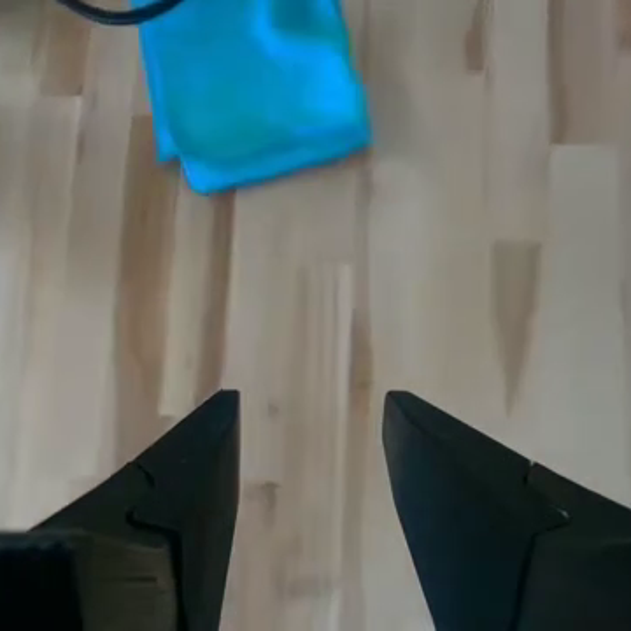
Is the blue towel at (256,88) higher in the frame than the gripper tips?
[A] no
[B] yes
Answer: B
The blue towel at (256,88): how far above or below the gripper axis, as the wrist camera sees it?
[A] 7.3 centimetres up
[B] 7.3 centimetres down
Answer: A
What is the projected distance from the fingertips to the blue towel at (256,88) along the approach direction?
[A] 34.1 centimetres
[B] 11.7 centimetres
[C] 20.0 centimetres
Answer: A
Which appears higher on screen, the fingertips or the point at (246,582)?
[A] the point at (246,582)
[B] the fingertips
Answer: B
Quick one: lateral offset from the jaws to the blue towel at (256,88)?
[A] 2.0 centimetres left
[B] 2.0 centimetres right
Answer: A
